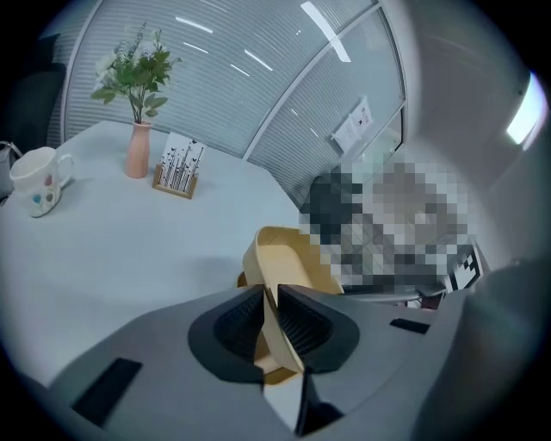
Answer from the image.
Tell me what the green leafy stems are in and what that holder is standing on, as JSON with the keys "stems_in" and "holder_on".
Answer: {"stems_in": "pink vase", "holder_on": "white table"}
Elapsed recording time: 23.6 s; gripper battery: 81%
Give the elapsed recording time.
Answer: 23.6 s
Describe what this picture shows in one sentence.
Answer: A gripper holds a tan, open container over a white table that also has a mug, a vase of flowers and a patterned card in a stand, with a glass partition with blinds behind.
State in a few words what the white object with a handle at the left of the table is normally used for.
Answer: Drinking hot beverages
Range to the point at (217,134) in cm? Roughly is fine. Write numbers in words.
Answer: Fifty-nine centimetres
